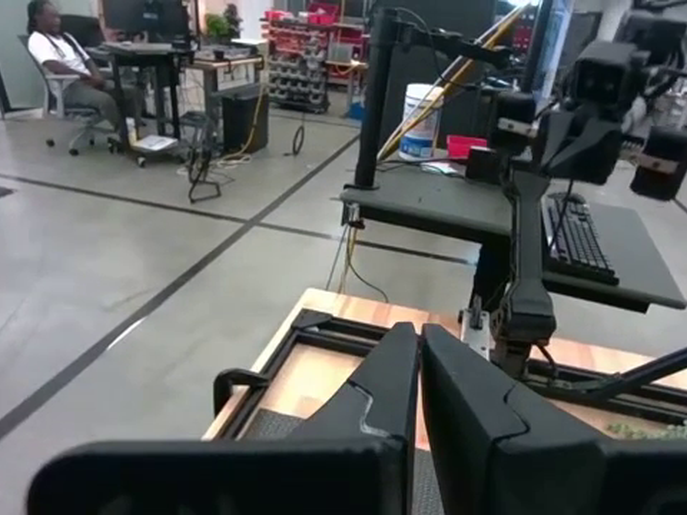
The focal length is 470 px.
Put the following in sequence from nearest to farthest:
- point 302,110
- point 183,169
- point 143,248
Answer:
point 143,248
point 183,169
point 302,110

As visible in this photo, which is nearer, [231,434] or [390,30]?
[231,434]

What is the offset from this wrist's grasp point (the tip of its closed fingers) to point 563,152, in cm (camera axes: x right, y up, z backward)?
(17.3, 11.2, -28.1)

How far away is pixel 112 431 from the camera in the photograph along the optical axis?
166.0 centimetres

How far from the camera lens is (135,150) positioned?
4.174 metres

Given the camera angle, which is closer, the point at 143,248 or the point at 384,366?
the point at 384,366

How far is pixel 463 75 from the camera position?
1.244 metres

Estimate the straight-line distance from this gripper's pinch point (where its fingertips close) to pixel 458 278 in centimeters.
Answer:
279.2

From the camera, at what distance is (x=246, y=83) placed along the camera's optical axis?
15.353ft

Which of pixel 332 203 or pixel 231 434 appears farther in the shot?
pixel 332 203

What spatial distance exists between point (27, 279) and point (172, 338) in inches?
38.43

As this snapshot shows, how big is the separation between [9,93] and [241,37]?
7.703 ft

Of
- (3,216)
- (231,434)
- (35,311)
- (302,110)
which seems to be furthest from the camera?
(302,110)

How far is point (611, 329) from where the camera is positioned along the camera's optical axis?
2327mm

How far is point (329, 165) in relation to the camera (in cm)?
462.2

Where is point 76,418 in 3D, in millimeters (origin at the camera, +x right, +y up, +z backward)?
(-948, -575, -1704)

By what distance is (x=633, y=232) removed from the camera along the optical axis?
3.961 feet

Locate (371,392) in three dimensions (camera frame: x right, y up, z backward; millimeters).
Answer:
(4, -21, -70)

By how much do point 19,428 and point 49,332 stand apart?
576 mm

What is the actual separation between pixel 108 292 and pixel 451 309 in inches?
70.50

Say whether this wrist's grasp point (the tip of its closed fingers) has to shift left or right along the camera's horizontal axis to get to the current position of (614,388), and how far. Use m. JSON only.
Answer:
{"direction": "right", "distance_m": 0.408}

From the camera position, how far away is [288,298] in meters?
2.484

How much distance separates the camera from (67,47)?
4216mm

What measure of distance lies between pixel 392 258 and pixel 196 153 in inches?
78.24

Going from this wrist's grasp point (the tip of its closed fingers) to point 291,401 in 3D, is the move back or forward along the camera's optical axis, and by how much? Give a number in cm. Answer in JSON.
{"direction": "forward", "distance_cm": 58.3}

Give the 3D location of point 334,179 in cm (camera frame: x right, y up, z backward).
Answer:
(-7.5, 70.7, -423.6)

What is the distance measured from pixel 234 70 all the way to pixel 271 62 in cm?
87.6
